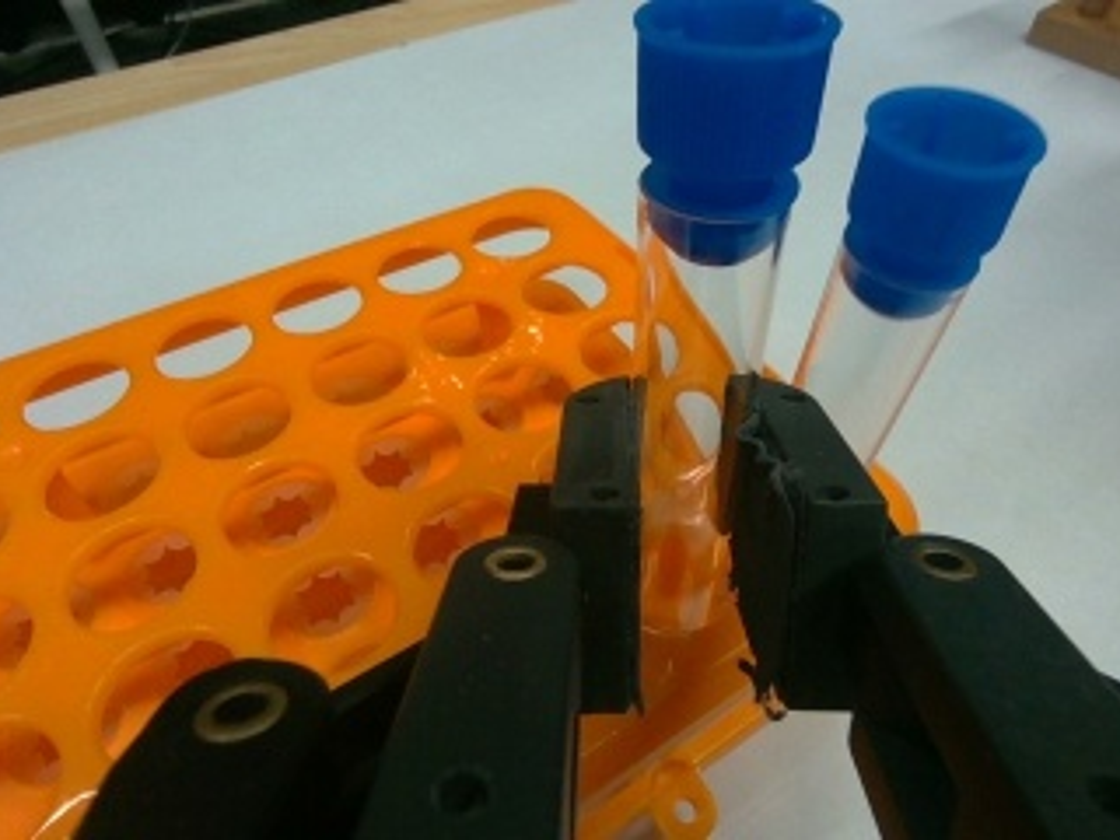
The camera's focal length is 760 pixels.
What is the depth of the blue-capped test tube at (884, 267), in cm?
7.6
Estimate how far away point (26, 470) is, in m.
0.12
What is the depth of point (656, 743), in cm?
9.2
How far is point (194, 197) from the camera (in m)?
0.26
